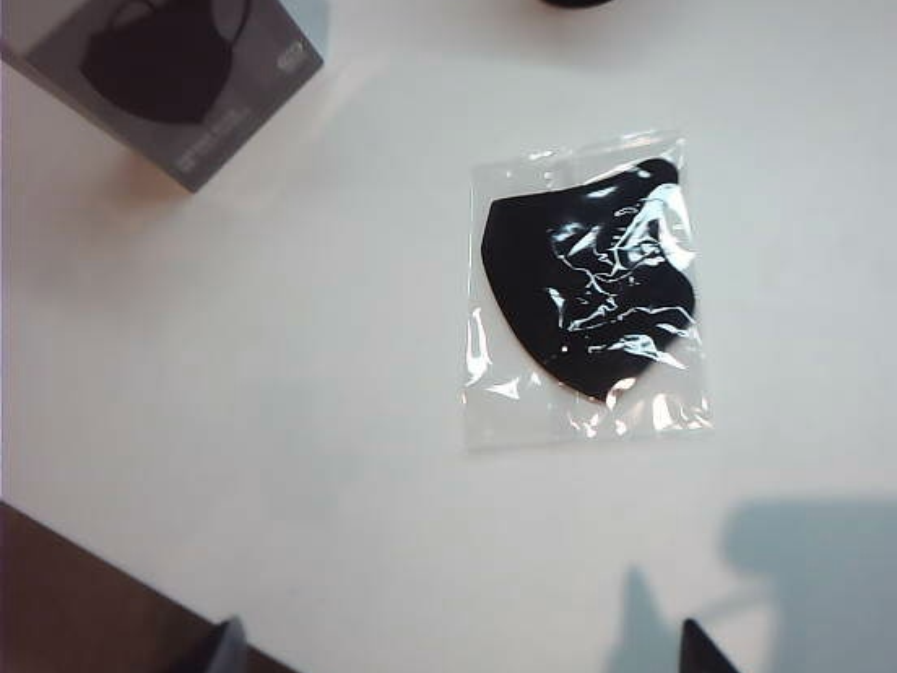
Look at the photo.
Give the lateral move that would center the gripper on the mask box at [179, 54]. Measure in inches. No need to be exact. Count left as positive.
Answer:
7
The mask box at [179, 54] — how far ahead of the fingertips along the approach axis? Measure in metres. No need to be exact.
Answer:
0.36
